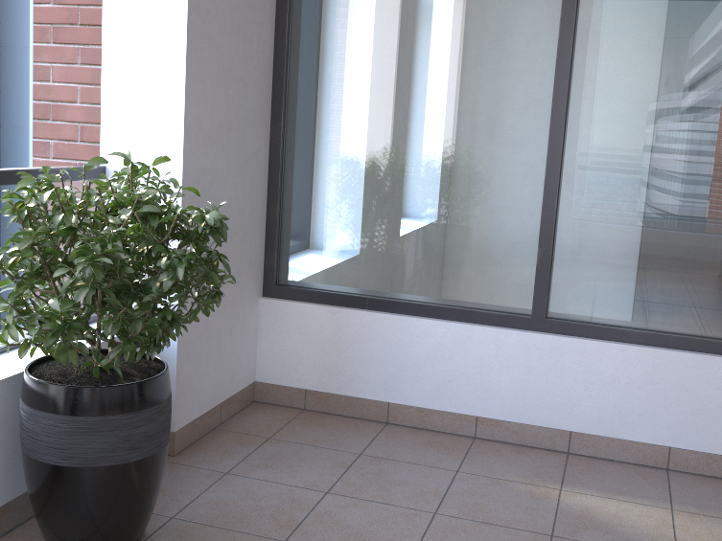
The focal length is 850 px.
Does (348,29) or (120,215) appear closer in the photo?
(120,215)

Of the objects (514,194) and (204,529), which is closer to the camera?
(204,529)

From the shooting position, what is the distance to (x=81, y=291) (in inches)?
89.0

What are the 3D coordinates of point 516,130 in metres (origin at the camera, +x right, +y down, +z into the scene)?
(0.65, -0.59, 3.55)

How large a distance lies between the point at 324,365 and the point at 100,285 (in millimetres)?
1714

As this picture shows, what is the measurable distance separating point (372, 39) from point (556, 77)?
0.81 meters

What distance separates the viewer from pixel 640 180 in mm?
3428

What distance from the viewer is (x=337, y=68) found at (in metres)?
3.74

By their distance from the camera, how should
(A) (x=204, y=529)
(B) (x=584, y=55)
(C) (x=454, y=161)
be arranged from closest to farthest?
(A) (x=204, y=529), (B) (x=584, y=55), (C) (x=454, y=161)

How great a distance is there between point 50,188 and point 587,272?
214 cm

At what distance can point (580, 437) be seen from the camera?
3.59 metres

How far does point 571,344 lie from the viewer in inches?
139

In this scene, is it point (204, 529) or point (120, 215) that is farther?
point (204, 529)

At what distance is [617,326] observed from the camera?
353cm

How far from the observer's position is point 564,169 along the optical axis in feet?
11.5

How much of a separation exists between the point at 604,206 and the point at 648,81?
1.71 ft

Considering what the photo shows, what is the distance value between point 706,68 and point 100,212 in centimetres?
233

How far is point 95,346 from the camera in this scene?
2.52m

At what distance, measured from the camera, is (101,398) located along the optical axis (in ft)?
7.83

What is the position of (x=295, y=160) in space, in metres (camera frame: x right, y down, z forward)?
(-0.30, -0.50, 3.86)

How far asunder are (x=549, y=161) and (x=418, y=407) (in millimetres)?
1217

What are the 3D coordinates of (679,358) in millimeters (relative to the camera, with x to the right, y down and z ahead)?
(1284, 356, 3420)

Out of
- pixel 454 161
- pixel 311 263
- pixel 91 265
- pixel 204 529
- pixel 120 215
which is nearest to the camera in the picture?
pixel 91 265
